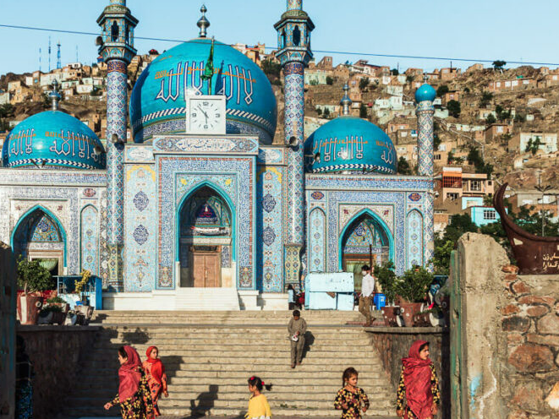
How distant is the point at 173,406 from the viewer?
1334 cm

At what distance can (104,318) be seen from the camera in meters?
21.1

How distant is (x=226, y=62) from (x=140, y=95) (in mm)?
3577

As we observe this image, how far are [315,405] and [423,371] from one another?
206 inches

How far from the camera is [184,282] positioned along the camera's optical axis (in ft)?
87.5

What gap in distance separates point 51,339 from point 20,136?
20.3m

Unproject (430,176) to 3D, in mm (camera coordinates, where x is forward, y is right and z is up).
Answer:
(29865, 5709, 1230)

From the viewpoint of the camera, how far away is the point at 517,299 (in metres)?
8.97

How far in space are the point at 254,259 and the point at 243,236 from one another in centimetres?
84

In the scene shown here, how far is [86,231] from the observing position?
28232 mm

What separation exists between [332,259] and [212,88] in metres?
7.60

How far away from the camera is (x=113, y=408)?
13.3 m

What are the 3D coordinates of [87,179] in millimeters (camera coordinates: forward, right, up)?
(28546, -6986, 1094)

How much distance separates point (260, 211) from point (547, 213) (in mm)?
41638

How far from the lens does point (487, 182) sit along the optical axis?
74.3 metres

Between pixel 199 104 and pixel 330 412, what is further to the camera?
pixel 199 104

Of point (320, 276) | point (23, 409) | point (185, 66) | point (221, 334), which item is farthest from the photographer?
point (185, 66)

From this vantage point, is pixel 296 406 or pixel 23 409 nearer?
pixel 23 409

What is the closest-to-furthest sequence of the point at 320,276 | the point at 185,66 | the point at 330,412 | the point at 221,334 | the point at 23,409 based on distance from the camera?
the point at 23,409
the point at 330,412
the point at 221,334
the point at 320,276
the point at 185,66

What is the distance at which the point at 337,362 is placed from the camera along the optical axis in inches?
607

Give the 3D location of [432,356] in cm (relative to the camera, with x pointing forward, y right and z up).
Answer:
(1238, 239, -231)

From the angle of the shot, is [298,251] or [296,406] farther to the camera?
[298,251]

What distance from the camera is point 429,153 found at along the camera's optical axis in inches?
1220
